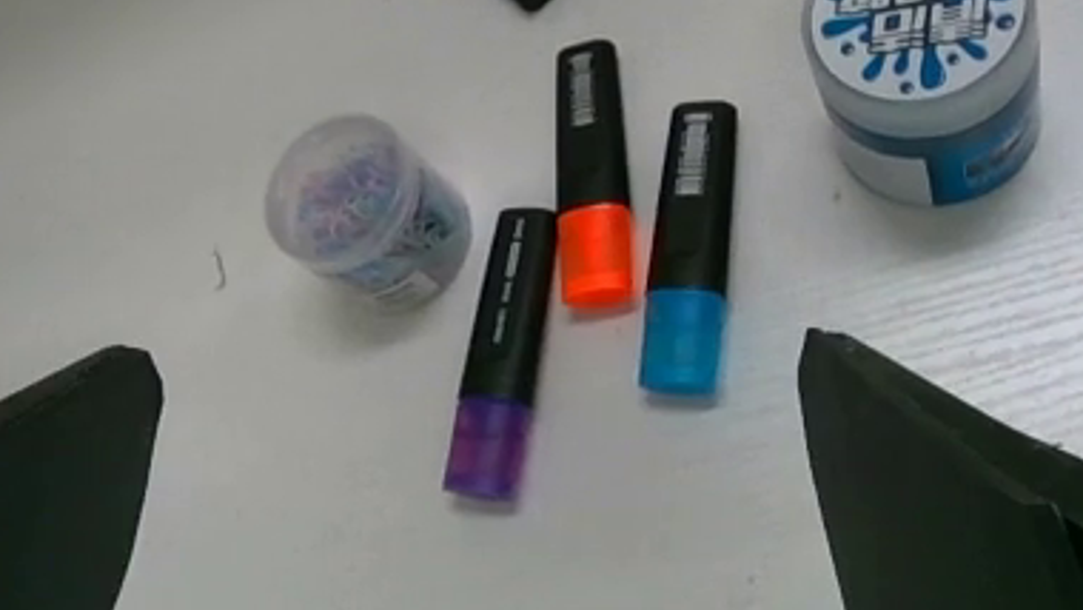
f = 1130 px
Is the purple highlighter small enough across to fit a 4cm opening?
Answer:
Yes.
